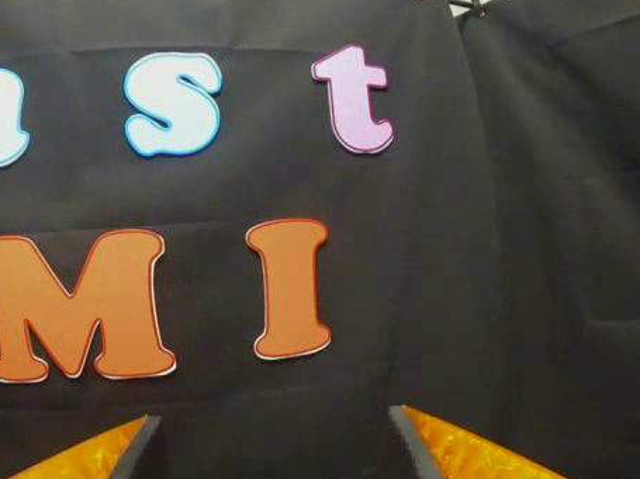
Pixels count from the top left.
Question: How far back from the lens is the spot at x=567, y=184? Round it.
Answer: Looks like 105 centimeters.

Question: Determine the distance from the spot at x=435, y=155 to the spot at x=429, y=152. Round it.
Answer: ~2 centimeters

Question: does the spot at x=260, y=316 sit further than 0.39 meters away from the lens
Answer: yes

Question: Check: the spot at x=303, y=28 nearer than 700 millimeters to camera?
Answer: no

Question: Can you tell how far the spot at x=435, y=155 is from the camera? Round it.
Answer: It's roughly 113 centimeters from the lens.

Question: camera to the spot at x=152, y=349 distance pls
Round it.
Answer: Around 81 centimeters.

